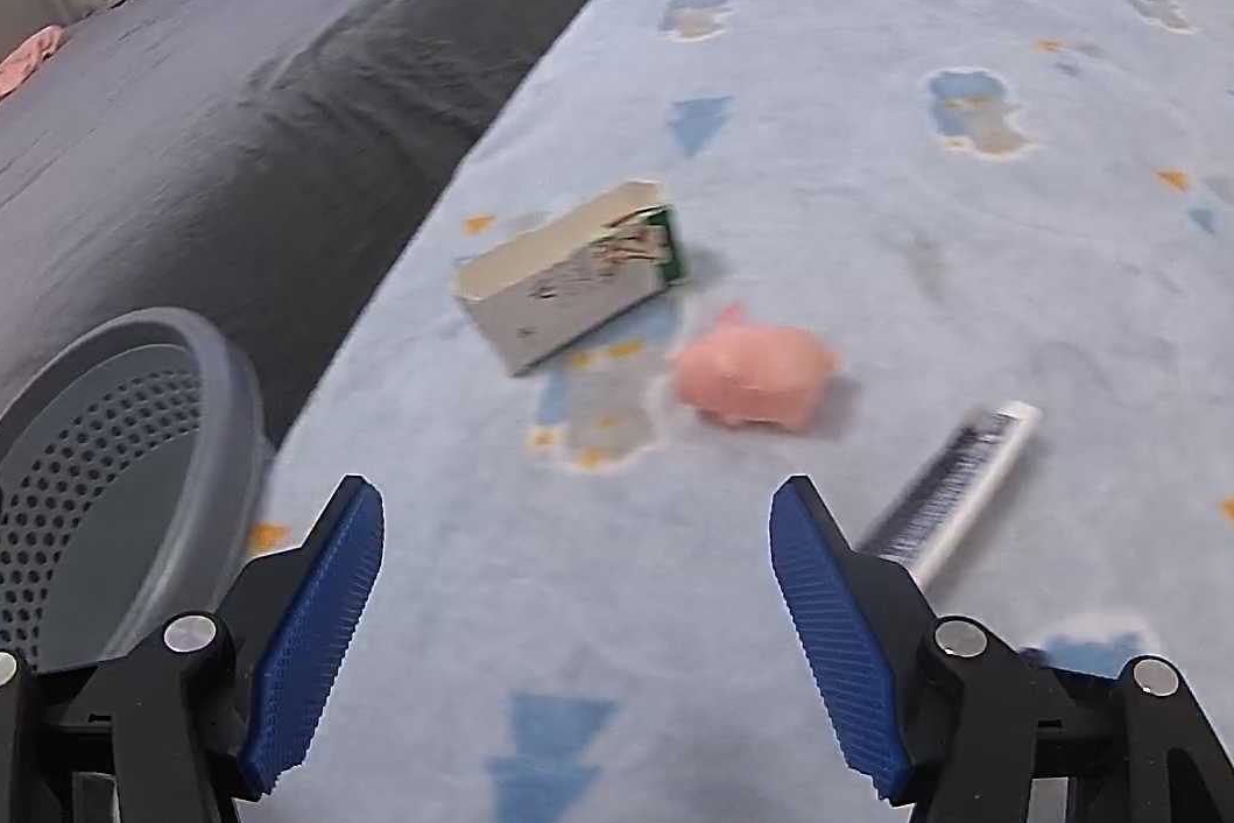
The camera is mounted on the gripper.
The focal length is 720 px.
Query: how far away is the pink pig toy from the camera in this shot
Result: 8.3 inches
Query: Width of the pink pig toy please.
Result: 1.7 inches
